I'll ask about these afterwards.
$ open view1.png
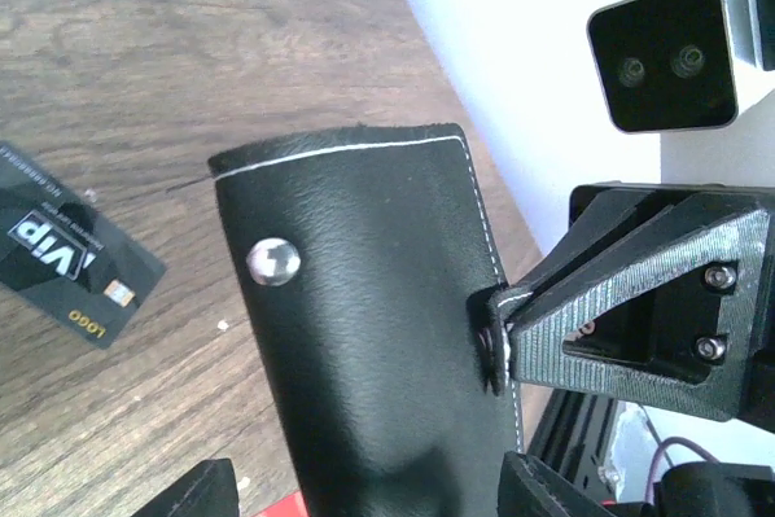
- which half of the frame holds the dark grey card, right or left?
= left
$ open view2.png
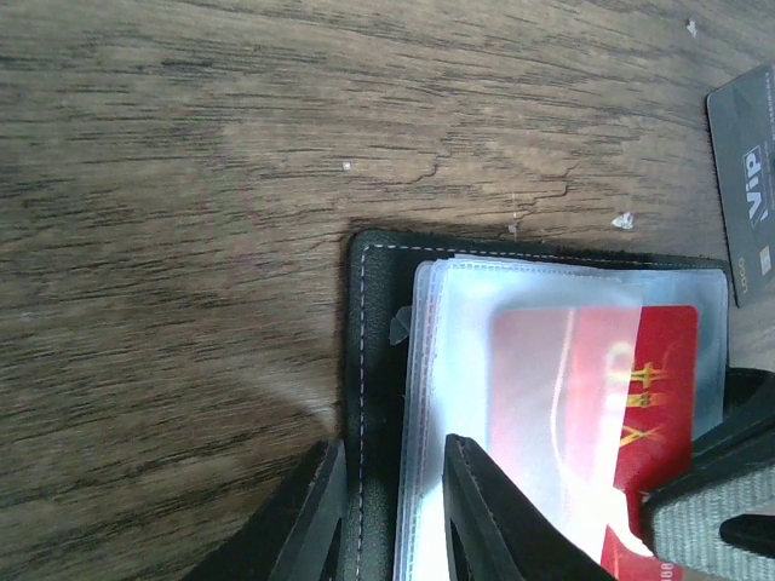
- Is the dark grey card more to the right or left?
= right
